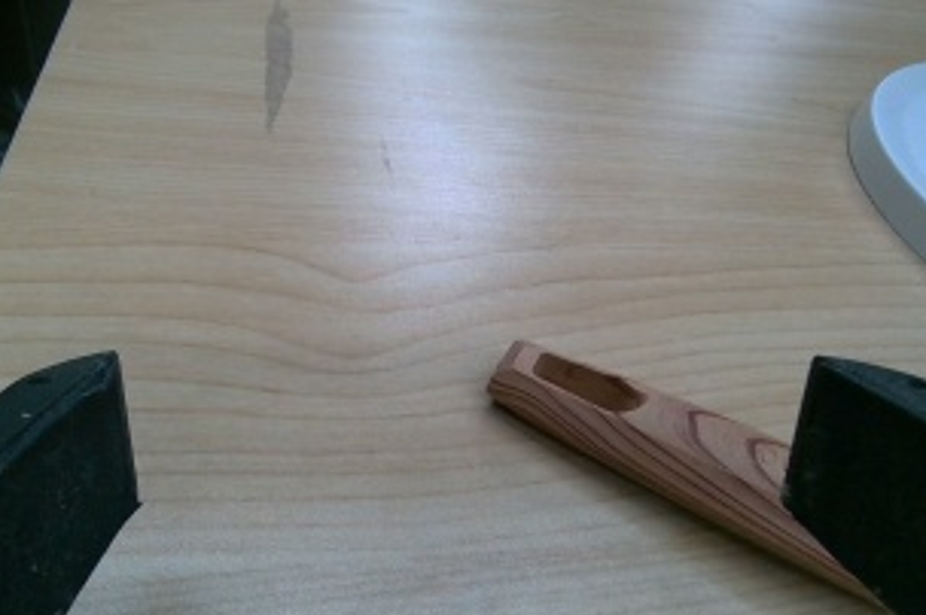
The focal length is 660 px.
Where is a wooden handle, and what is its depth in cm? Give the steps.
Location: (659, 449)
Edges: (675, 500), (720, 414)
Apparent size = sqrt((720 - 675)^2 + (500 - 414)^2) = 97 px
True size: about 2.0 cm
Distance = focal length * true size / apparent size = 660 * 2.0 / 97 = 13.6 cm
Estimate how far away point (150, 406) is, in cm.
13.4
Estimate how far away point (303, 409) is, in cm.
13.9
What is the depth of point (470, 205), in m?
0.191
